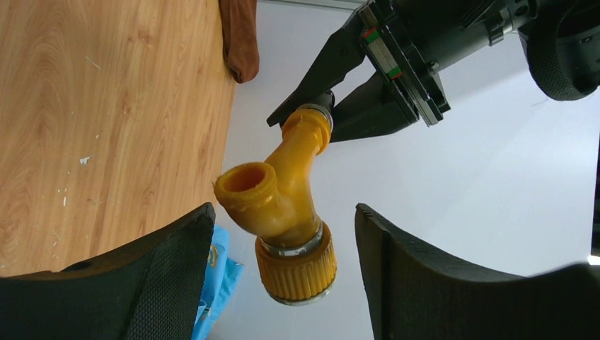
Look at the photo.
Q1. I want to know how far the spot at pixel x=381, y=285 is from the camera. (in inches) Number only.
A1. 3.8

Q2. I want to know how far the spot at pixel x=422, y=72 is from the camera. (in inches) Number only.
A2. 6.8

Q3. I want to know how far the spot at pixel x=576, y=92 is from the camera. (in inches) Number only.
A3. 7.9

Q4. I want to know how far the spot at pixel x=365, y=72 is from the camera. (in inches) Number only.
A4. 31.7

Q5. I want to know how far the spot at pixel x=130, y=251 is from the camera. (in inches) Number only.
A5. 3.3

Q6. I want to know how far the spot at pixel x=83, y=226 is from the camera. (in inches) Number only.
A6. 12.0

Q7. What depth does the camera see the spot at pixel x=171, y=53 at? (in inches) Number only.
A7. 17.1

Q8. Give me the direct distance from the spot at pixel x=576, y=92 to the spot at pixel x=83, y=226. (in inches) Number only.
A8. 16.9

